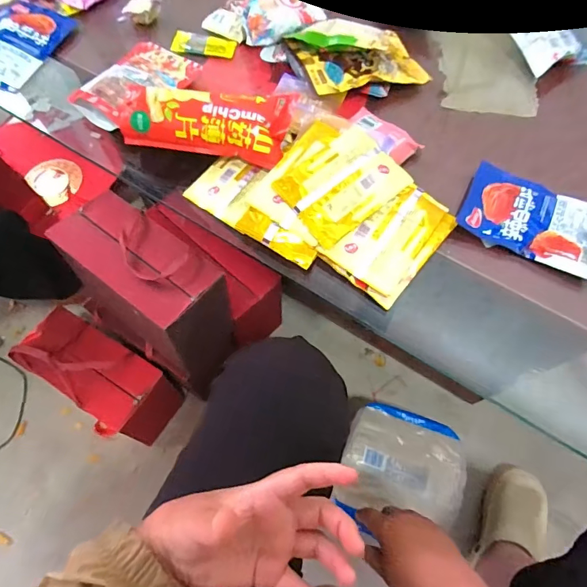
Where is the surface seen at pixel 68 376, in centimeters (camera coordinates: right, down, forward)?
(-39.5, 14.5, 72.3)

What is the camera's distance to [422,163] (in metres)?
1.182

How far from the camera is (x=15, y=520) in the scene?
0.791 meters

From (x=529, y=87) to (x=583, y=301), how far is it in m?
0.698

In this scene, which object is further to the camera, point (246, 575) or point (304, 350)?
point (304, 350)

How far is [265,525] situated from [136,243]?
1.480 feet

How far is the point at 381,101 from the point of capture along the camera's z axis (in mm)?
629

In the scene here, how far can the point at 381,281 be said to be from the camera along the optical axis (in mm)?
478

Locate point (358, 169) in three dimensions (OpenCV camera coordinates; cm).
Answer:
(8.0, -15.2, 50.4)

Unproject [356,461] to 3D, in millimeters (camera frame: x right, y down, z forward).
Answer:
(107, 287, 702)

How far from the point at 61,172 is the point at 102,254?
511 mm

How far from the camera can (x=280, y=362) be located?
0.444 meters

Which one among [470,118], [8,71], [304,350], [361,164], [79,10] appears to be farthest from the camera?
[470,118]

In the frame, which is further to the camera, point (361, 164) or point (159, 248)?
point (159, 248)

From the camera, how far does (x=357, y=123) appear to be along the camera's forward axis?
0.547 meters

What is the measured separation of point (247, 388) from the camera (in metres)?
0.428

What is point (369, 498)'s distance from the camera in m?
0.676

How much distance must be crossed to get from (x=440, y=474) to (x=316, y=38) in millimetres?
709

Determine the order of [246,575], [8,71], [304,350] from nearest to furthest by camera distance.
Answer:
[246,575], [304,350], [8,71]

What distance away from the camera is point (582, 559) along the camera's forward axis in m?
0.547

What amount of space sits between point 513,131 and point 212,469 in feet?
3.395

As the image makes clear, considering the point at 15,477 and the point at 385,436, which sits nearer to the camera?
the point at 385,436

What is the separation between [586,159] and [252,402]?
3.201 feet
